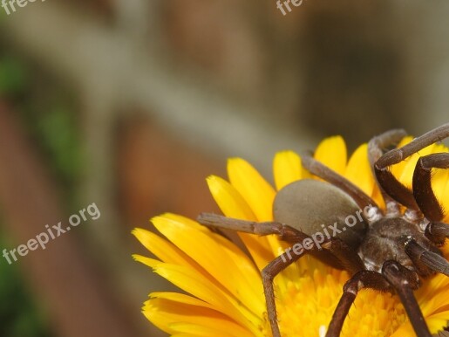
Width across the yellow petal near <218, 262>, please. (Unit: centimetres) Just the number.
0.5
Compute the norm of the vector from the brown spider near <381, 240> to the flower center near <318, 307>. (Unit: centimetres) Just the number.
1.1
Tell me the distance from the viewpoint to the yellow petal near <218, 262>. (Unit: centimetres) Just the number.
14.5
